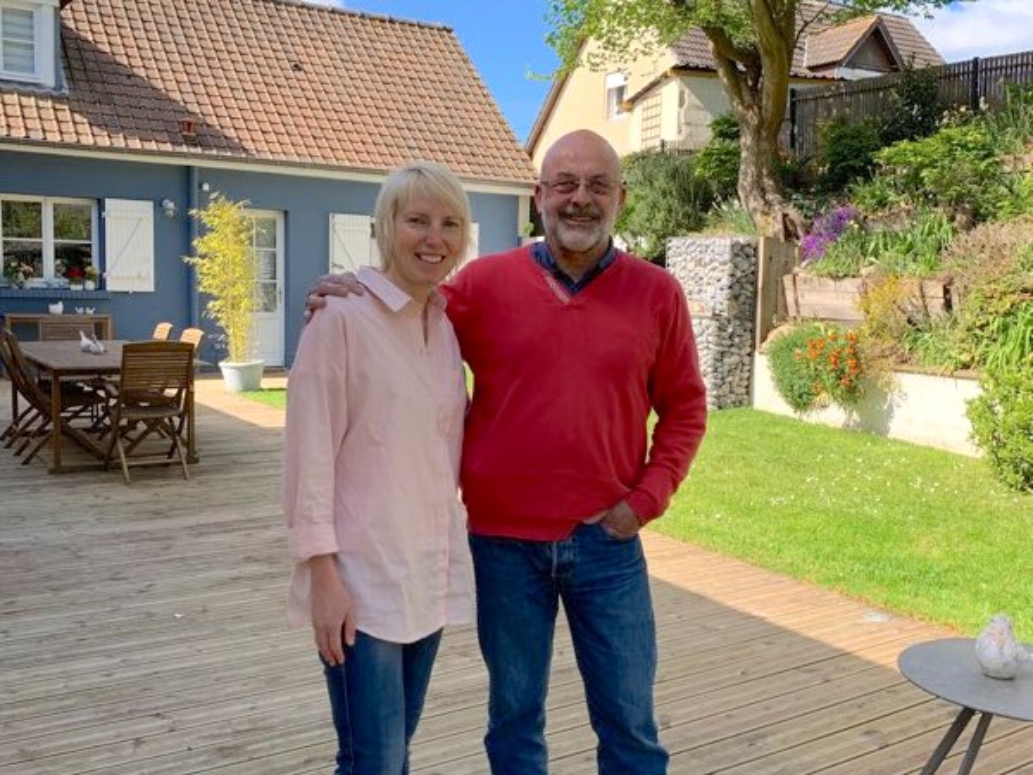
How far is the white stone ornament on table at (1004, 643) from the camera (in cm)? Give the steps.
Edges: (986, 624), (1014, 678)
Actual size ≈ 15.0 cm
Size in pixels = sqrt((1014 - 986)^2 + (678 - 624)^2) = 61 px
Focal length ≈ 1020 px
Distance from the camera = focal length * actual size / size in pixels = 1020 * 15.0 / 61 = 250.8 cm
